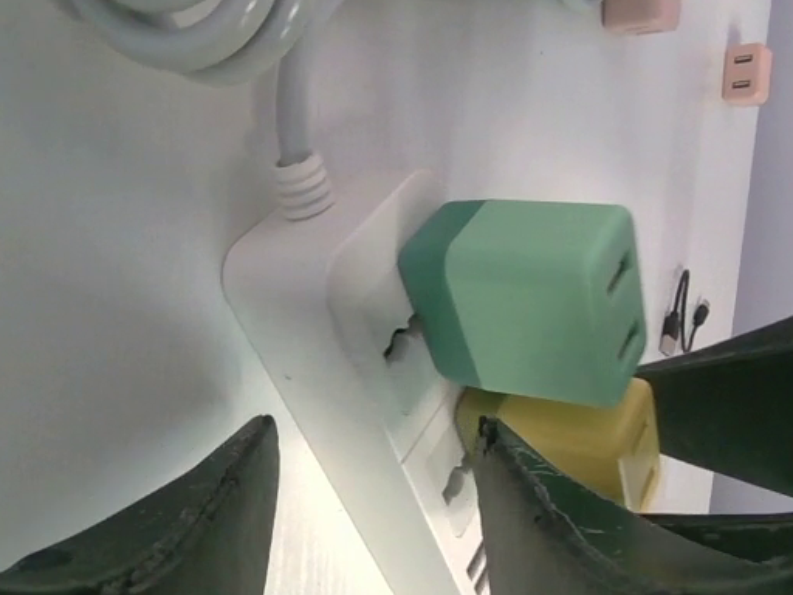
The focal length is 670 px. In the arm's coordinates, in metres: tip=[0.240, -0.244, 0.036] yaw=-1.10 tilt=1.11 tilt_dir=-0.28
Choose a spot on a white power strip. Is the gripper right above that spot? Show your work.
White power strip: at (319, 352)
Spot straight below the gripper: (356, 427)
Gap right in the image ~ -0.007 m
Gap up in the image ~ 0.018 m
Image right, in the arm's axes = (cos(yaw), sin(yaw)) = (cos(-1.10), sin(-1.10)) = (0.454, -0.891)
Image up, in the arm's axes = (-sin(yaw), cos(yaw)) = (0.891, 0.454)
Move = gap right * image right + gap up * image up = -0.007 * (0.454, -0.891) + 0.018 * (0.891, 0.454) = (0.013, 0.014) m
New position = tip + move = (0.240, -0.244) + (0.013, 0.014) = (0.253, -0.230) m
Distance to move = sqrt(0.013**2 + 0.014**2) = 0.019 m
Lined up (within 0.02 m)? 0.019 < 0.02, so yes
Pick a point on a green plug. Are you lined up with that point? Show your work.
Green plug: at (530, 302)
Spot straight below the gripper: (356, 427)
Gap right in the image ~ 0.010 m
Gap up in the image ~ 0.030 m
Image right, in the arm's axes = (cos(yaw), sin(yaw)) = (cos(-1.10), sin(-1.10)) = (0.454, -0.891)
Image up, in the arm's axes = (-sin(yaw), cos(yaw)) = (0.891, 0.454)
Move = gap right * image right + gap up * image up = 0.010 * (0.454, -0.891) + 0.030 * (0.891, 0.454) = (0.031, 0.005) m
New position = tip + move = (0.240, -0.244) + (0.031, 0.005) = (0.271, -0.239) m
Distance to move = sqrt(0.031**2 + 0.005**2) = 0.031 m
Lined up (within 0.02 m)? 0.031 >= 0.02, so no
